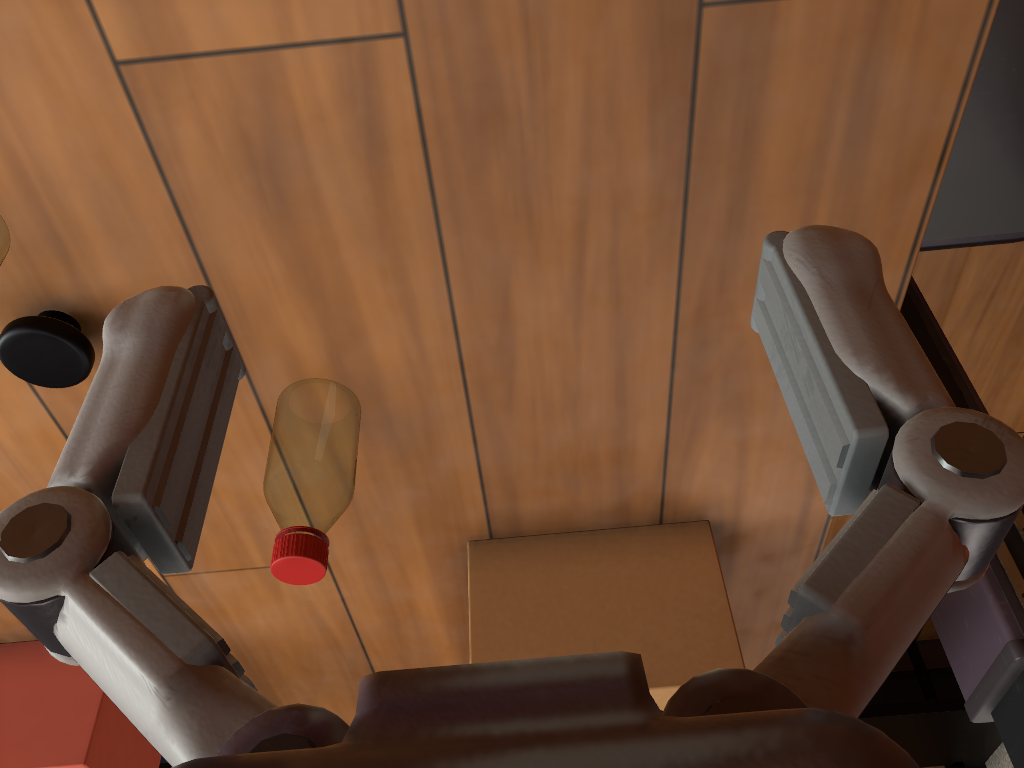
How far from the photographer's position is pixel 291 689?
0.920 meters

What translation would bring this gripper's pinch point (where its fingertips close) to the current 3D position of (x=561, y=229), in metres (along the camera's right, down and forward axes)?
(0.031, -0.077, 0.393)

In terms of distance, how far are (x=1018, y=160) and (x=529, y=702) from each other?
4.184 feet

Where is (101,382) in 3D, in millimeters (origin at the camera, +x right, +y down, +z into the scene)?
(-48, 0, 104)

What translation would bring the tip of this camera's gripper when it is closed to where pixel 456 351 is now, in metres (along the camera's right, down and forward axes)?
(-0.033, -0.010, 0.460)

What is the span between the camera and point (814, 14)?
42.8cm

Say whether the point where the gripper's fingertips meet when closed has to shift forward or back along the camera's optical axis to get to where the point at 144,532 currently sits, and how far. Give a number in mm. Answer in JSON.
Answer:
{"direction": "back", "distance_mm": 24}

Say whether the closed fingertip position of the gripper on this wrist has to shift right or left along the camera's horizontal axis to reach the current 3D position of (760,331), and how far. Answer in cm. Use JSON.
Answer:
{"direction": "right", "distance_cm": 3.5}

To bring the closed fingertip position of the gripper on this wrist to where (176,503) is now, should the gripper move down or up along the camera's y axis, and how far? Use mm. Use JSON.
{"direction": "down", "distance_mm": 25}

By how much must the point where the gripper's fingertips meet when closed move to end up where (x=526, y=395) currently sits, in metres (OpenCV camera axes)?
(0.013, 0.019, 0.494)

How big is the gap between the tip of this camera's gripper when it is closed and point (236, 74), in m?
0.369

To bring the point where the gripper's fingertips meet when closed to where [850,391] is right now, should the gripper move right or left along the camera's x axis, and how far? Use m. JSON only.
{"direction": "right", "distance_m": 0.038}

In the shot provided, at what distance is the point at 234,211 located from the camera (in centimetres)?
49.2

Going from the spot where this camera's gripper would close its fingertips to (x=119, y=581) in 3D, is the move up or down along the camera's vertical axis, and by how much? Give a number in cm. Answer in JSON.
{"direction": "down", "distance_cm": 3.0}

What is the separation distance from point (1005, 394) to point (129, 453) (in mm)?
2076

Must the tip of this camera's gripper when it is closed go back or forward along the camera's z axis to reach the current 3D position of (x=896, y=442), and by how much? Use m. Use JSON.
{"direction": "back", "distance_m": 0.031}

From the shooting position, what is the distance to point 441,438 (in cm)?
64.2

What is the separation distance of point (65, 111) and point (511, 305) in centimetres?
26.2

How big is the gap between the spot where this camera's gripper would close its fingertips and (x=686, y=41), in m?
0.362

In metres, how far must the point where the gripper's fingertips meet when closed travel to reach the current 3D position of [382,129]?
0.367
